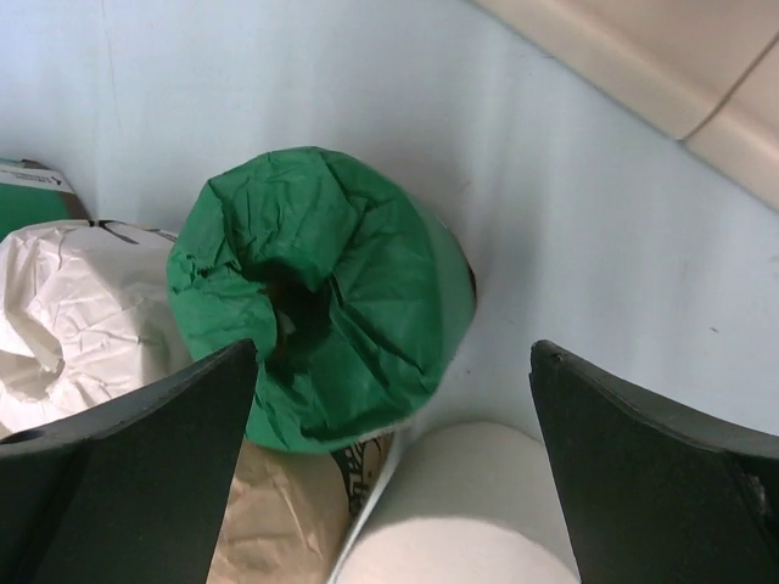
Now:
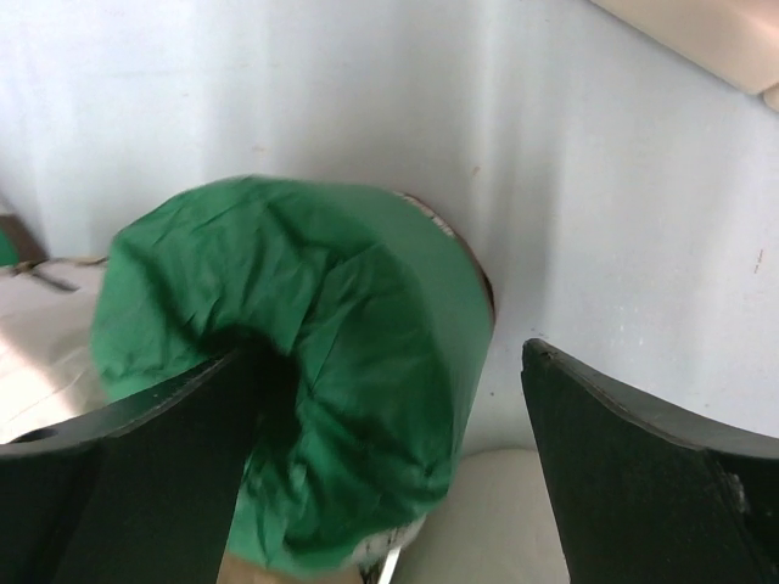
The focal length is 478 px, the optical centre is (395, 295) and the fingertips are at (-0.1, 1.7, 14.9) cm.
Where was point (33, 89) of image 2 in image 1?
[109, 93]
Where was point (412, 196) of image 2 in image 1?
[415, 196]
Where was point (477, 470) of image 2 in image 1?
[455, 436]
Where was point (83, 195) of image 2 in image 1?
[138, 182]
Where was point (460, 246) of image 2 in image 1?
[452, 240]
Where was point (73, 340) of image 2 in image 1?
[135, 276]
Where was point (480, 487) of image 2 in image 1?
[456, 446]
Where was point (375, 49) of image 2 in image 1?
[395, 82]
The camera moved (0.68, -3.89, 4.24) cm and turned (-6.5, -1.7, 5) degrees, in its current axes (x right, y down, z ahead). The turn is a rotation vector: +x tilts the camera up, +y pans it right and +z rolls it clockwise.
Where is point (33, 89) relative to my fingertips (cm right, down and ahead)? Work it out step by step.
Same point in image 1: (109, 93)
Lens distortion: small
Corrected for the turn = (109, 93) rotated by (6.5, 1.7, -5) degrees = (94, 57)
Shift in x = 94 − 33 = 61 px
Pixels from centre = 94 − 395 = -301 px
Depth = (focal length × move right − pixels from centre × move ahead) ÷ shift = (478 × 0.68 − (-301) × 4.24) ÷ 61 = (325.04 − (-1276.24)) ÷ 61 = 1601.28 ÷ 61 = 26.3 cm
Right of the camera ≈ -20.2 cm
Down from the camera ≈ -11.5 cm
From the fingertips = (right, down, depth) − fingertips = (-20.2, -11.5, 26.3) − (-0.1, 1.7, 14.9) = (-20.1, -13.2, 11.4) cm
Between the fingers? no
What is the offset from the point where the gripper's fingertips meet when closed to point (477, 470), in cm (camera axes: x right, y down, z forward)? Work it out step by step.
Same point in image 1: (455, 436)
Lens distortion: small
Corrected for the turn = (455, 436) rotated by (6.5, 1.7, -5) degrees = (477, 373)
Shift in y = 373 − 470 = -97 px
Pixels from centre = 373 − 295 = 78 px
Depth = (focal length × move down − pixels from centre × move ahead) ÷ shift = (478 × (-3.89) − 78 × 4.24) ÷ (-97) = (-1859.42 − 330.72) ÷ (-97) = -2190.14 ÷ (-97) = 22.6 cm
Right of the camera = (x − centre x) × depth ÷ focal length = (477 − 395) × 22.6 ÷ 478 = 3.9 cm
Down from the camera = (y − centre y) × depth ÷ focal length = (470 − 295) × 22.6 ÷ 478 = 8.3 cm
From the fingertips = (right, down, depth) − fingertips = (3.9, 8.3, 22.6) − (-0.1, 1.7, 14.9) = (4.0, 6.6, 7.7) cm
Between the fingers? no
